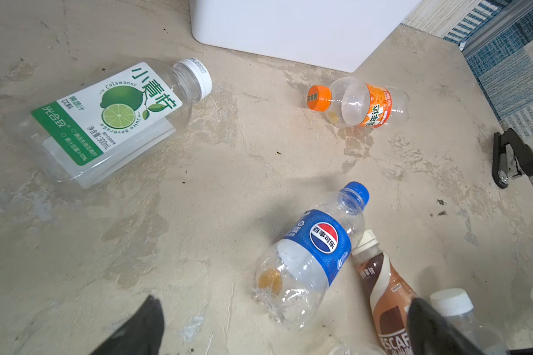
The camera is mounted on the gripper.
Estimate the left/right move needed to align the gripper with the green lime label at pixel (92, 120). Tell me briefly.

Estimate: 0.15 m left.

How far is the green lime label at pixel (92, 120) displaced vertically from the end effector's aim, in the end effector frame? Tell me briefly.

The green lime label at pixel (92, 120) is 0.03 m up.

Teleop check — nudging the hand 0.056 m forward, would it still be short of the green lime label at pixel (92, 120)? Return a boolean.

true

